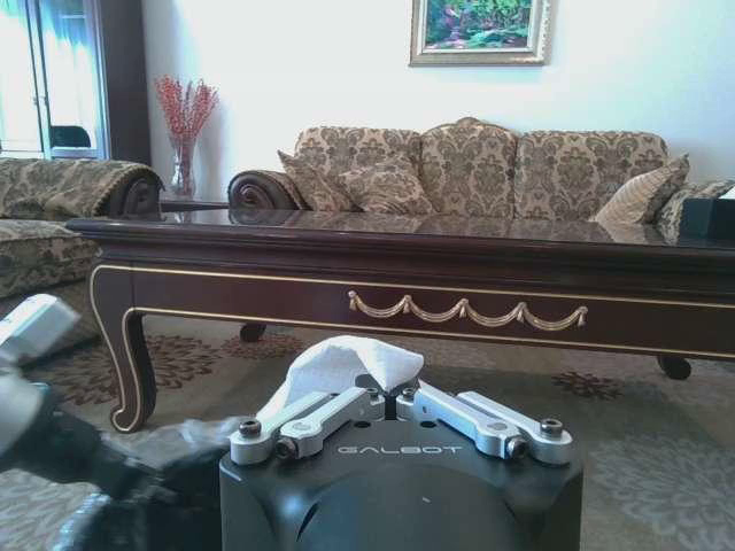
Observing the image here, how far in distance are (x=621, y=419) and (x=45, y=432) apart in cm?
131.2

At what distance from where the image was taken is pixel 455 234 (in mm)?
860

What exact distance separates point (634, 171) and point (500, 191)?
67.6cm

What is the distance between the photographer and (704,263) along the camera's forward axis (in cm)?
76.8

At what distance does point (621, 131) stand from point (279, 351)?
7.001 ft

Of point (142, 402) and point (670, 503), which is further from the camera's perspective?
point (142, 402)

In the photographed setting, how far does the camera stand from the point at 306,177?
2.238 meters

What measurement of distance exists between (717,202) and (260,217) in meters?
1.028

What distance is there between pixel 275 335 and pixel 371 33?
200.8 cm

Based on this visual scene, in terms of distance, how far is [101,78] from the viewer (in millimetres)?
2677

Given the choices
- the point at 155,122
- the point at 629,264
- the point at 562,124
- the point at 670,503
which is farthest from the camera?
the point at 155,122

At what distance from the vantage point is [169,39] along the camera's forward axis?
296.1 centimetres

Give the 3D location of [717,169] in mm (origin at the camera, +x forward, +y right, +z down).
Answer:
(2550, 2026, -625)

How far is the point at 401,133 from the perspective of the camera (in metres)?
2.578

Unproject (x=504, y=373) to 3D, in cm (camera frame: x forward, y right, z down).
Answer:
(150.7, 47.7, 31.9)

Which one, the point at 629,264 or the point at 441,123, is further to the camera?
the point at 441,123

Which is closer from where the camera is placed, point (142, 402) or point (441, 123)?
point (142, 402)

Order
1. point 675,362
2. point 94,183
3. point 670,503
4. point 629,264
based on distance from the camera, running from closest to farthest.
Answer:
point 629,264
point 670,503
point 675,362
point 94,183

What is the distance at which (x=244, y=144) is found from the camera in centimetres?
300.9

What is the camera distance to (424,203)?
7.980ft

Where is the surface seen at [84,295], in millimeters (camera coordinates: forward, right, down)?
(1533, -953, 58)

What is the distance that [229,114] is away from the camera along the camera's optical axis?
9.802 ft

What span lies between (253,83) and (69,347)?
2.092 m
